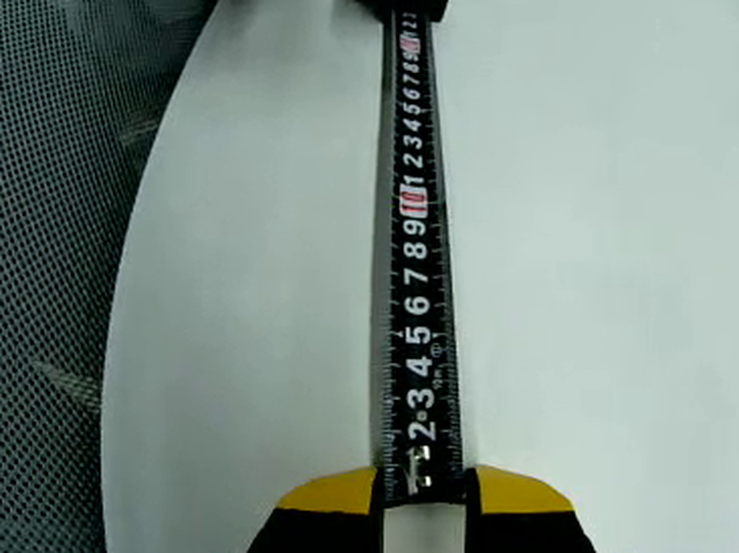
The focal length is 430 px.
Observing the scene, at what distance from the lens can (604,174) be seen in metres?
0.156

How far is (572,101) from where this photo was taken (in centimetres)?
17.1

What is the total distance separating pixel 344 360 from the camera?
14.1 centimetres

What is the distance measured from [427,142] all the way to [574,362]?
0.101m

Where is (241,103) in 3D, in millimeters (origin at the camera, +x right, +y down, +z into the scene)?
(-64, -82, 190)

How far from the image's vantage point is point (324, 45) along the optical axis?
0.199m

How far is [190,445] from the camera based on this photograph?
0.135m

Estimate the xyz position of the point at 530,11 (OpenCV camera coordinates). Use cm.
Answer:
(8.8, -15.3, 19.9)

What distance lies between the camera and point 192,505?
12.7 cm

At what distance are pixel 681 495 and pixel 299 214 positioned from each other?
0.585 feet

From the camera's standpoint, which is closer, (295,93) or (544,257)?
(544,257)

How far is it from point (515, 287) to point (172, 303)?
12.9 cm

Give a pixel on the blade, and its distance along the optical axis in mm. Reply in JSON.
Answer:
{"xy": [418, 229], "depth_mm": 149}

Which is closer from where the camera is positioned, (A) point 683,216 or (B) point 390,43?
(A) point 683,216

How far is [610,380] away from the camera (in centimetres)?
12.7

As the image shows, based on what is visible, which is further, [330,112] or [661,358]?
[330,112]

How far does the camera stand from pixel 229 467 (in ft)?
0.430

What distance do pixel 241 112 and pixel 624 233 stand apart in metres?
0.178
